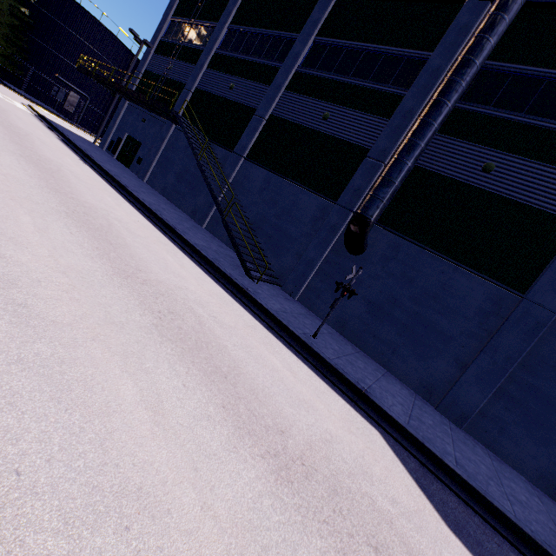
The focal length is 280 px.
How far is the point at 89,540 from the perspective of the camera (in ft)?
6.73

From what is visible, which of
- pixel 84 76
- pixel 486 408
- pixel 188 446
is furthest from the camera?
pixel 84 76

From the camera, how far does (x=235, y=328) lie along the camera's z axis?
7047mm

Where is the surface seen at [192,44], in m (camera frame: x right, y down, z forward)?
(-6.60, -17.99, 21.44)

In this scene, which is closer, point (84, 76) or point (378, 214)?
point (378, 214)

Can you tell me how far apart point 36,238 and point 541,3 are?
18328mm

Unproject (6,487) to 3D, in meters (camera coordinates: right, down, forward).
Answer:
(-2.00, 1.55, 2.05)

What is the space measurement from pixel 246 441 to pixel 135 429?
4.89ft

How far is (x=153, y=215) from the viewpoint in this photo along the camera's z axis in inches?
514

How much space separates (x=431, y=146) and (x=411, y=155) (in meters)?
1.91

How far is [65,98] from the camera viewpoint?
35.5 m

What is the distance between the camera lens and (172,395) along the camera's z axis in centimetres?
379

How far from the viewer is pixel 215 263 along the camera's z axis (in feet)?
35.2

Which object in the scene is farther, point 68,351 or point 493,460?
point 493,460

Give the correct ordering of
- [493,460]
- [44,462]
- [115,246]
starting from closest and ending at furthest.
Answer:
[44,462] → [115,246] → [493,460]

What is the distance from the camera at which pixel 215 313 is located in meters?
7.18

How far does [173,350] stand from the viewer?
4.72 metres

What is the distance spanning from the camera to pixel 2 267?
414cm

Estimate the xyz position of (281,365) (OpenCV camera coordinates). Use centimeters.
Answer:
(7, 209, 664)

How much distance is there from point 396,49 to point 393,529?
17722 millimetres

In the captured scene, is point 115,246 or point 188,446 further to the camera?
point 115,246

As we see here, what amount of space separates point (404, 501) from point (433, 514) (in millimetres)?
687

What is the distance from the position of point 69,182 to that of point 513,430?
1773 centimetres
